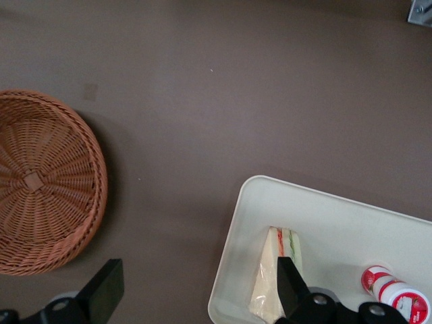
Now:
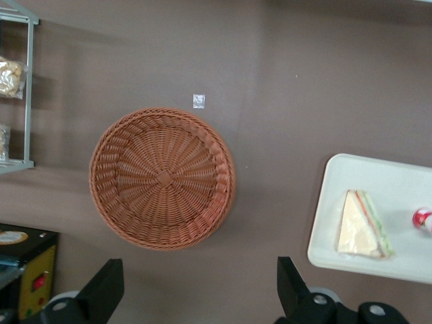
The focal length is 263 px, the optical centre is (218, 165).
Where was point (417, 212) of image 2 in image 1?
[367, 270]
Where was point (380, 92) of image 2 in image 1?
[322, 99]
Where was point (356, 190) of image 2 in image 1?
[281, 228]
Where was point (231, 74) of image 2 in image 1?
[133, 62]
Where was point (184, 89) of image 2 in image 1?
[75, 76]
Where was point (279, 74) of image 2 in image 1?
[190, 67]
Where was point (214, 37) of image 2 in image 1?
[116, 17]
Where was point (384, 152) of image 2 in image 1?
[324, 181]
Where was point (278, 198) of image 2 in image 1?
[176, 226]
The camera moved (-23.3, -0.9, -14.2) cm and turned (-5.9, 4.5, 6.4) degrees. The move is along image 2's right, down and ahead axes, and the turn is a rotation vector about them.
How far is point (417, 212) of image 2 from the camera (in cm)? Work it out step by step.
In image 1: (367, 270)
Lens distortion: small
With the camera's turn undone = (367, 270) rotated by (5.9, -4.5, -6.4) degrees = (345, 222)
Disparity in x = 345 - 417 = -72 px
Pixels from centre = 345 - 218 = 127 px
Depth = (focal length × move right - pixels from centre × move ahead) / disparity = (263 × (-23.3) - 127 × (-14.2)) / (-72) = (-6127.9 - (-1803.4)) / (-72) = -4324.5 / (-72) = 60.1 cm
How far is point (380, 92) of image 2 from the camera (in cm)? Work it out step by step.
In image 1: (322, 99)
Lens distortion: small
With the camera's turn undone = (322, 99) rotated by (5.9, -4.5, -6.4) degrees = (292, 61)
Disparity in x = 292 - 380 = -88 px
Pixels from centre = 292 - 218 = 74 px
Depth = (focal length × move right - pixels from centre × move ahead) / disparity = (263 × (-23.3) - 74 × (-14.2)) / (-88) = (-6127.9 - (-1050.8)) / (-88) = -5077.1 / (-88) = 57.7 cm
